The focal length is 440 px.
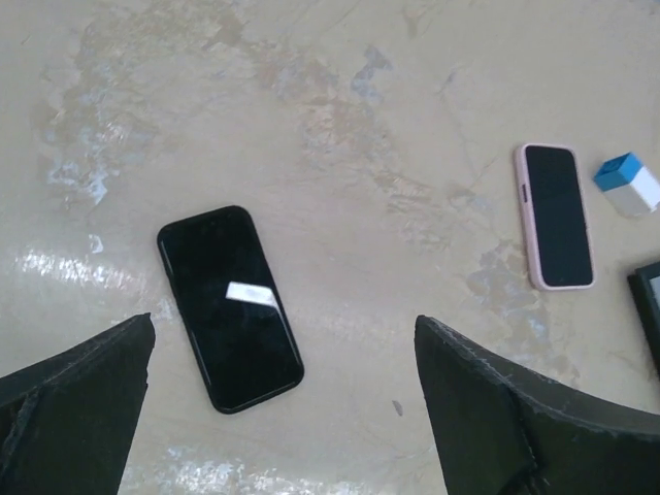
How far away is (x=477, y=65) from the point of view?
47.3cm

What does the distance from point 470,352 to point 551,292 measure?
0.392 metres

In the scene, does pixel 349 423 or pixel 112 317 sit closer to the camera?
pixel 112 317

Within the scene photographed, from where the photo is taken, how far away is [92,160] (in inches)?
13.00

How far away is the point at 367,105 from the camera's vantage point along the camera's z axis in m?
0.420

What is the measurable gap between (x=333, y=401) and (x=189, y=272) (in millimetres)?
155

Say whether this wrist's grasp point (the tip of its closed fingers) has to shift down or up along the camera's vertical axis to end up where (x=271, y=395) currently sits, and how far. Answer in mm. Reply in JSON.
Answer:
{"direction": "down", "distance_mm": 88}

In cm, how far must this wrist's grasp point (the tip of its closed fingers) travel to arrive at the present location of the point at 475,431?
7.0

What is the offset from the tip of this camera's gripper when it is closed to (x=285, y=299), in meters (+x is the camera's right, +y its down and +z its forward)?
(-0.022, 0.017, 0.214)

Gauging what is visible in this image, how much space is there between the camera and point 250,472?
1.081ft

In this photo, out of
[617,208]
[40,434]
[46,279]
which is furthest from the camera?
[617,208]

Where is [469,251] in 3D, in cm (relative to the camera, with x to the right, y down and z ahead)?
(13.2, 0.4, 42.9)

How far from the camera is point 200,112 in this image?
14.36 inches

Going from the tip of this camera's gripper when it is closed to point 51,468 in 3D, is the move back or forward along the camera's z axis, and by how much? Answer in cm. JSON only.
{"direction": "back", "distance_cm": 6.3}

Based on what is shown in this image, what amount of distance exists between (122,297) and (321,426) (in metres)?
0.185

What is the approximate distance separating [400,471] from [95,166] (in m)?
0.347

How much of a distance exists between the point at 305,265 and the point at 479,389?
28.1cm

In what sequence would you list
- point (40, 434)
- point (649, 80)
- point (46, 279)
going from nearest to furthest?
point (40, 434) → point (46, 279) → point (649, 80)

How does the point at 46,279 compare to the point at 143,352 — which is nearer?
the point at 143,352

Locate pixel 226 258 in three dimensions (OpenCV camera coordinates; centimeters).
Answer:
(-8.1, 0.8, 34.1)

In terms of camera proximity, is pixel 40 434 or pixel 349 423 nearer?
pixel 40 434

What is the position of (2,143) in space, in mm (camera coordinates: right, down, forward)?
(-241, -76, 312)

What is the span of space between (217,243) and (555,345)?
340 millimetres

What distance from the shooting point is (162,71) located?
0.360m

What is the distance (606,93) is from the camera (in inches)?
20.88

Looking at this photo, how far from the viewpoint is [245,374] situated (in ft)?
1.083

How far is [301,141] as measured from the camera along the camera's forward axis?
1.281ft
